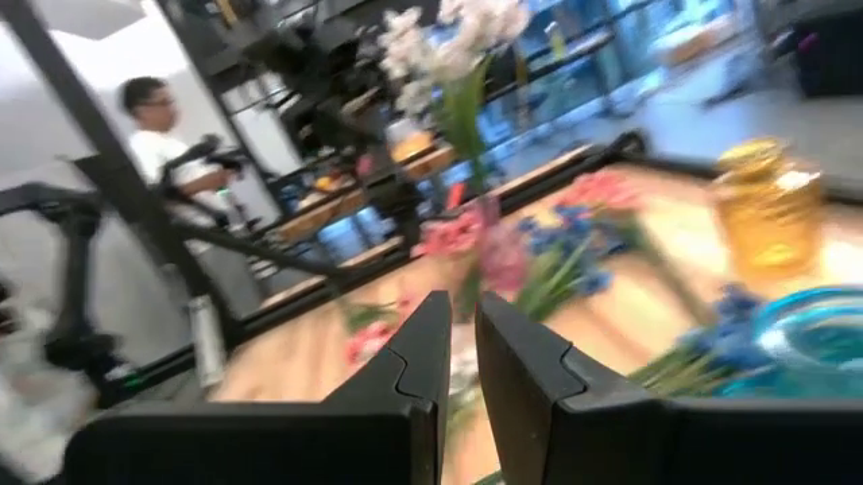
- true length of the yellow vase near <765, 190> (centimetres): 11.1
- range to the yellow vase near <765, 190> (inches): 12.8
